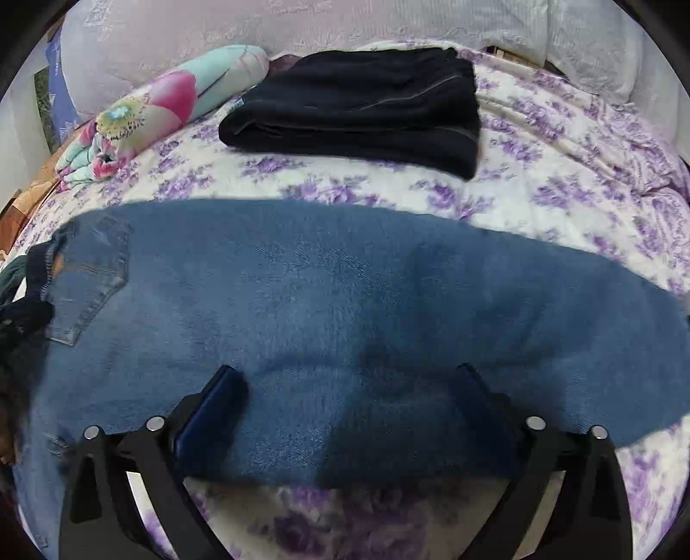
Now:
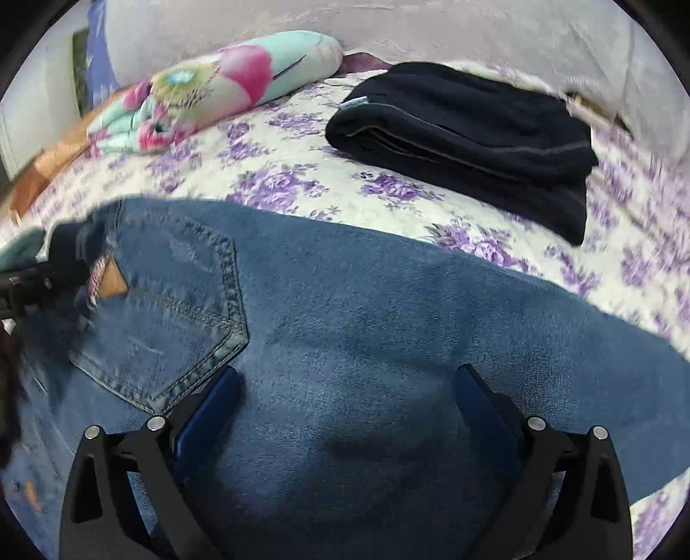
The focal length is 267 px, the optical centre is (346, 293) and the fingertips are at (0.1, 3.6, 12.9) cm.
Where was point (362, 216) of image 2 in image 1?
[232, 193]
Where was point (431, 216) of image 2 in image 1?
[289, 180]
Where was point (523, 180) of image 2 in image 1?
[396, 128]
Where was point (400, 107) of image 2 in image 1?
[272, 99]
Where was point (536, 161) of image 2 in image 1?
[402, 107]
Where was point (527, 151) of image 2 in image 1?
[392, 101]
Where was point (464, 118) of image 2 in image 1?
[338, 91]
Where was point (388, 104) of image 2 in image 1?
[259, 100]
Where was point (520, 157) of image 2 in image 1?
[384, 108]
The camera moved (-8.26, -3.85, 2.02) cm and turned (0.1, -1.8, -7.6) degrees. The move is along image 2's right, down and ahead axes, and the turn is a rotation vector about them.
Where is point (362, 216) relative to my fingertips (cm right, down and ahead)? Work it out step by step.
In image 1: (232, 193)
Lens distortion: too large to triangulate
Estimated depth ≈ 16.7 cm
Right of the camera ≈ 1.0 cm
Down from the camera ≈ -5.0 cm
Offset = (right, down, depth) - fingertips = (1.0, -5.0, 16.7) - (0.1, 3.6, 12.9) = (0.9, -8.6, 3.8) cm
Is that point where the fingertips would close? no
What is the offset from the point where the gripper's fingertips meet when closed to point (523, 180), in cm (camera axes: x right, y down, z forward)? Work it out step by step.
In image 1: (396, 128)
Lens distortion: too large to triangulate
Estimated depth ≈ 16.4 cm
Right of the camera ≈ 14.1 cm
Down from the camera ≈ -9.1 cm
Offset = (right, down, depth) - fingertips = (14.1, -9.1, 16.4) - (0.1, 3.6, 12.9) = (14.0, -12.7, 3.5) cm
Is that point where the fingertips would close? no
